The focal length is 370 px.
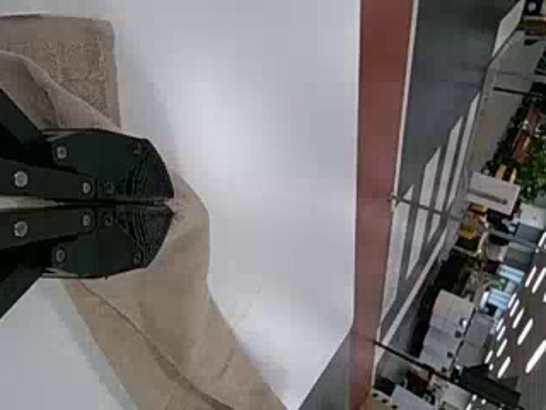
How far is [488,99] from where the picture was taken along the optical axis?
6439 mm

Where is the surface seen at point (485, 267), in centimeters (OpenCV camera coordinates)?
(570.6, 167.6, 953.1)

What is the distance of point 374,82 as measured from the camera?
2.51 metres

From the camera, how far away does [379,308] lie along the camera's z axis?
5.02 meters

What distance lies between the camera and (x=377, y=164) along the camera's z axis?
10.217ft

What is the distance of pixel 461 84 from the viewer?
184.18 inches

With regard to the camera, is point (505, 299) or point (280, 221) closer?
point (280, 221)

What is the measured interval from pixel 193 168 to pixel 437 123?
4535mm

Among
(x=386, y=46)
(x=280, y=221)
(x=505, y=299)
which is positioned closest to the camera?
(x=280, y=221)

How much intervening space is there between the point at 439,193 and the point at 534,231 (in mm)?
8954

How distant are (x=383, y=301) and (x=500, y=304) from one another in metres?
7.67

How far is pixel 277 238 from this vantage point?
0.54 meters

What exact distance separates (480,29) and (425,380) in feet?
27.10

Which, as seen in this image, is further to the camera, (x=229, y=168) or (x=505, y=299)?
(x=505, y=299)

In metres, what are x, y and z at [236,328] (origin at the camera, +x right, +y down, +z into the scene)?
(-0.053, 0.180, 0.543)

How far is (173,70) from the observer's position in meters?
0.32

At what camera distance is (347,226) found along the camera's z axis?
0.74 m

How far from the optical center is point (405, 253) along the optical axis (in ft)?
17.02

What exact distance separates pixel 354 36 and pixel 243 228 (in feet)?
1.02

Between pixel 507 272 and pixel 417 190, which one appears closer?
pixel 417 190

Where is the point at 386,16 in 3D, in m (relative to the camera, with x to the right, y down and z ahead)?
(0.737, -1.225, 2.337)

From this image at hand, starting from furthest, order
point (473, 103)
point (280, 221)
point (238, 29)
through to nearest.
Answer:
point (473, 103) → point (280, 221) → point (238, 29)

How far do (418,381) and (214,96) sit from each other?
10736 millimetres
